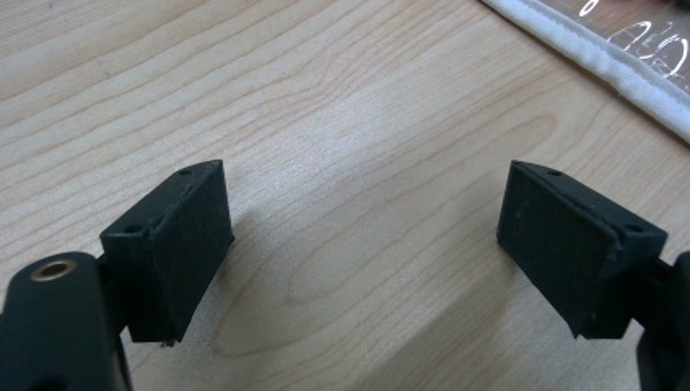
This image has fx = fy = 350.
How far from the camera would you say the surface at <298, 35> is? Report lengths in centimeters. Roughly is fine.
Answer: 13 centimeters from the camera.
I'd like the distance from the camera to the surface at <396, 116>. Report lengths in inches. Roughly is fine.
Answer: Maybe 5 inches.
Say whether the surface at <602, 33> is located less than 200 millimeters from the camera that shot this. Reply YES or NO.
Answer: YES.
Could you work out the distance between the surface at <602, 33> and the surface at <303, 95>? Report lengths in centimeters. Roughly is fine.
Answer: My estimate is 11 centimeters.
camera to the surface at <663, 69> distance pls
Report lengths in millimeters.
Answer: 118 millimeters from the camera.
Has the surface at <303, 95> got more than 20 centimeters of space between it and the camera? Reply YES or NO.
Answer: NO.
